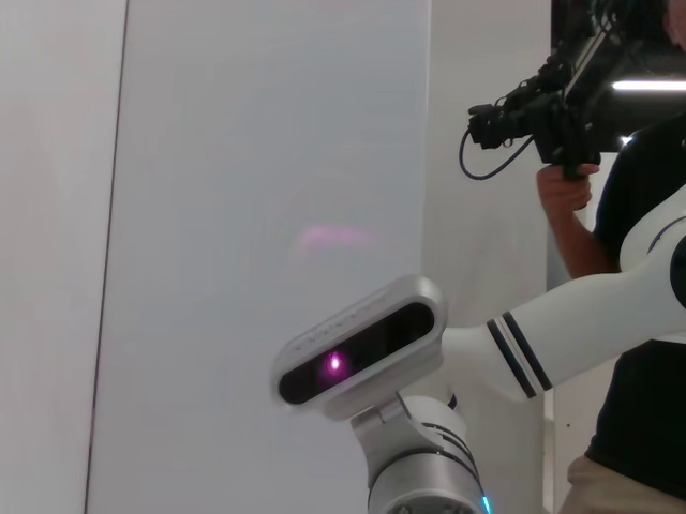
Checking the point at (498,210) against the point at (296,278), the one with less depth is the point at (296,278).
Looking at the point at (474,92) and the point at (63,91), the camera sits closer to the point at (63,91).
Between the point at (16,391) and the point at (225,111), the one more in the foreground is the point at (16,391).
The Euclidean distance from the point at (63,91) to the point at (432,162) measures 50 inches.
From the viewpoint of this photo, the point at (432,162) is 72 inches away.
